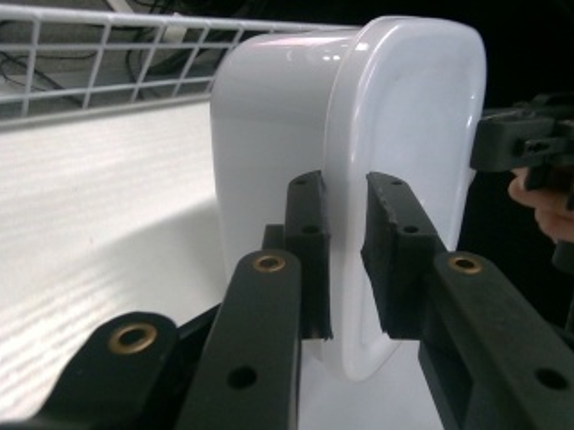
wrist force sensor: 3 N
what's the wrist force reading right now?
3 N
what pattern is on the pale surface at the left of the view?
fine, faint stripes
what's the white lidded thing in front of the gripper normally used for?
It's normally used for storing things such as food.
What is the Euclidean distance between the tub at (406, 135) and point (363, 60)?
6.2 cm.
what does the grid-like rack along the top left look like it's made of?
It looks like white-coated metal wire.
